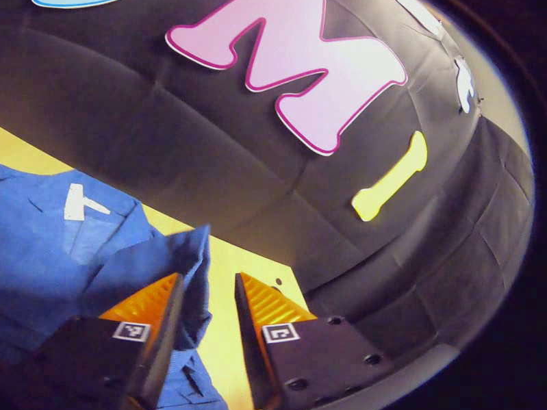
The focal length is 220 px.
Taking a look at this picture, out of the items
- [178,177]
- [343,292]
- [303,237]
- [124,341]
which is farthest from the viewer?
[343,292]

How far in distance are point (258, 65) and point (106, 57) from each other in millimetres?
222

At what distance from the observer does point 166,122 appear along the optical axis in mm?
276

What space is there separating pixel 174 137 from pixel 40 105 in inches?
10.16

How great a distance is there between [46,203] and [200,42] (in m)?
0.36

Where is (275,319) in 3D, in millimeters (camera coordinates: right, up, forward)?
(5, -60, 91)

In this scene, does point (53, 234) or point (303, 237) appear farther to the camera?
point (303, 237)

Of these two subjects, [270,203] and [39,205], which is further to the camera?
[270,203]

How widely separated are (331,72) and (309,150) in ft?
0.52

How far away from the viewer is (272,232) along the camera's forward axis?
1.549 ft

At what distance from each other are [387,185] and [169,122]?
0.49 metres

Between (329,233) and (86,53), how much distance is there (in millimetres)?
625

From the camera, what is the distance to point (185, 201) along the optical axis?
38.7 centimetres

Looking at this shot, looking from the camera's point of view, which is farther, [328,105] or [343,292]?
[343,292]

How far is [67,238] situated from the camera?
203 millimetres

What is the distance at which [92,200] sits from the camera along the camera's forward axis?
0.911 ft

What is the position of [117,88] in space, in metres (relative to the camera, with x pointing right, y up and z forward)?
(-0.209, 0.197, 0.213)

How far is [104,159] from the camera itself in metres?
0.28

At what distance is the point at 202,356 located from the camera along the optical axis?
0.750 ft

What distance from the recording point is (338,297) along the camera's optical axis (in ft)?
2.37

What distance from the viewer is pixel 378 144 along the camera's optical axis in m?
0.39

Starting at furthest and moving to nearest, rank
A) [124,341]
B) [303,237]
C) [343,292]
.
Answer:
[343,292], [303,237], [124,341]

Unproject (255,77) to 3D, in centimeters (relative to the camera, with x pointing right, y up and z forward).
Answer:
(-1.2, 19.9, 25.7)
